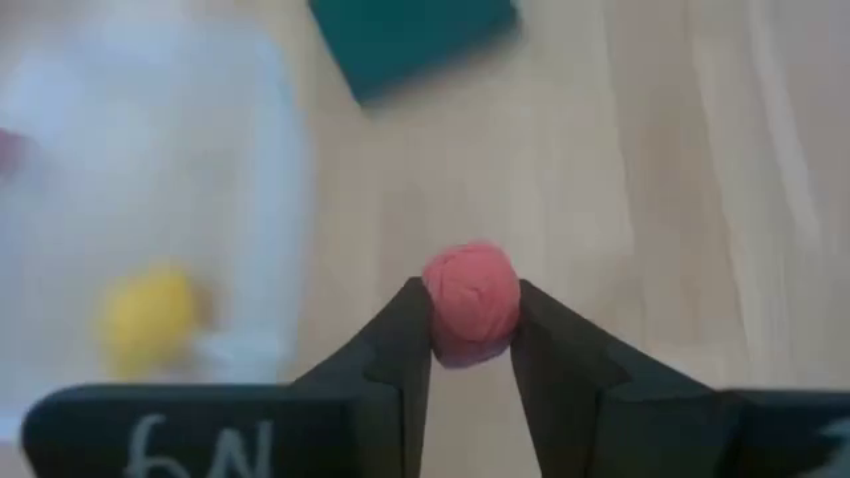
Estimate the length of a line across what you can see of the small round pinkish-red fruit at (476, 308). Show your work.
Real size ≈ 2.7 cm
Opposite edges: (464, 245), (486, 360)
Size in the image = sqrt((486 - 464)^2 + (360 - 245)^2) = 117 px
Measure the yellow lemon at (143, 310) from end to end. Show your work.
Real size ≈ 4.4 cm
Opposite edges: (129, 281), (168, 361)
Size in the image = sqrt((168 - 129)^2 + (361 - 281)^2) = 89 px
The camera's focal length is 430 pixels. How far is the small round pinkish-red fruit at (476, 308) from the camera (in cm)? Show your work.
Depth = focal length * real size / size in the image = 430 * 2.7 / 117 = 9.9 cm
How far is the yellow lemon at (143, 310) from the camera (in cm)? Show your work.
Depth = focal length * real size / size in the image = 430 * 4.4 / 89 = 21.3 cm
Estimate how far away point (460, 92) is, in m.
0.261
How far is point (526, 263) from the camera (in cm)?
23.0
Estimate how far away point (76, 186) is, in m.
0.276
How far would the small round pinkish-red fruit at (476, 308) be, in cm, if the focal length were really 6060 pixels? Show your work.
Depth = focal length * real size / size in the image = 6060 * 2.7 / 117 = 139.8 cm
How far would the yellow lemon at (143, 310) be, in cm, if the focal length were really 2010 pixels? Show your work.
Depth = focal length * real size / size in the image = 2010 * 4.4 / 89 = 99.4 cm
